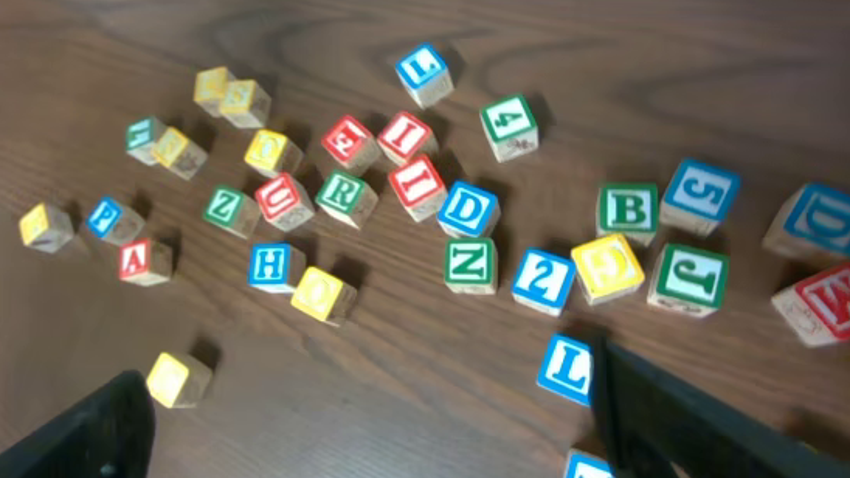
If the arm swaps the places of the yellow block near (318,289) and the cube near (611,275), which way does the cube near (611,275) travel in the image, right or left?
left
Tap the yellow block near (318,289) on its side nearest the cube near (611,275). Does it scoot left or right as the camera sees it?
left
